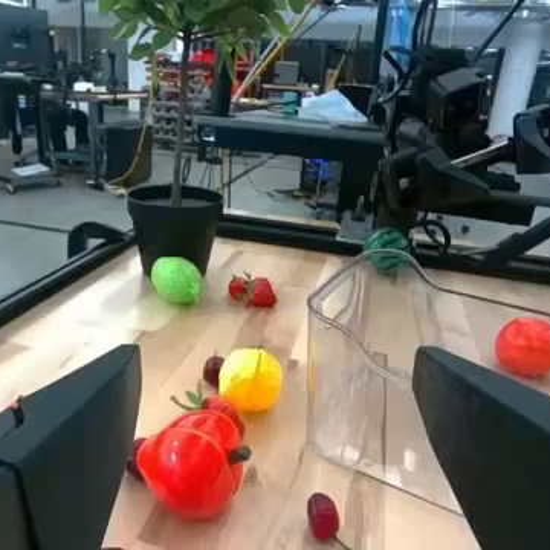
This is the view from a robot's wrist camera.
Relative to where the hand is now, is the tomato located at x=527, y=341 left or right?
right
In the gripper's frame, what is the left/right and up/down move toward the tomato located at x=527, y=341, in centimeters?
The gripper should go 26.2 centimeters right and 15.5 centimeters down.
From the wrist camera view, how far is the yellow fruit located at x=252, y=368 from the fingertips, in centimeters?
roughly 27.1 centimeters
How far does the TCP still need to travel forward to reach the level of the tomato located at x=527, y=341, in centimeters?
31.6 centimeters or so.
